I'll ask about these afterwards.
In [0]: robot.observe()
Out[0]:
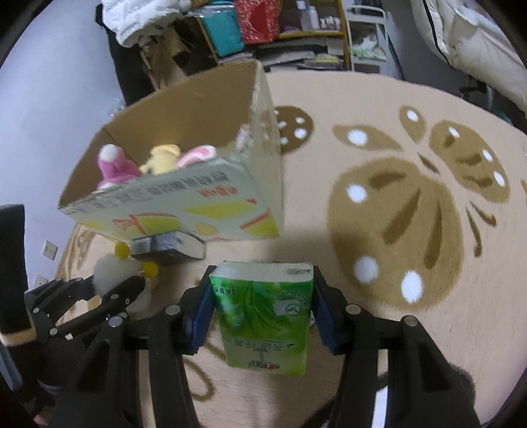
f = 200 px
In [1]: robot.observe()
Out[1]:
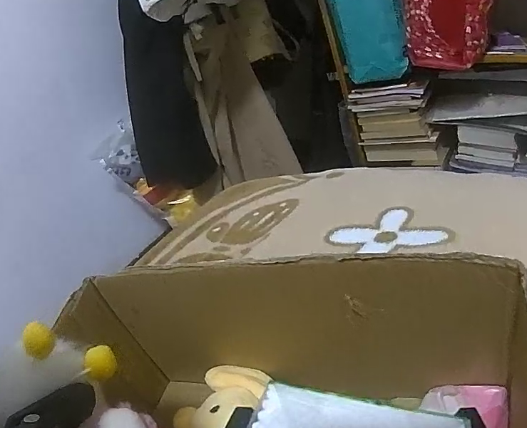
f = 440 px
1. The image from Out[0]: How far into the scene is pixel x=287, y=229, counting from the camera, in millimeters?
About 191 mm.
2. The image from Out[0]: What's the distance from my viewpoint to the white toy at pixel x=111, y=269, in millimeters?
Approximately 144 mm.
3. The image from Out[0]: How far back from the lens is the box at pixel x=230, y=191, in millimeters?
122 mm or so.
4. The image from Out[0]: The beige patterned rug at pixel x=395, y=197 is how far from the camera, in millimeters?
About 174 mm.
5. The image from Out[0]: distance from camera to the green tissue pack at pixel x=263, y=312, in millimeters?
Roughly 96 mm from the viewpoint.
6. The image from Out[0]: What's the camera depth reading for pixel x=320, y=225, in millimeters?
I'd estimate 183 mm.
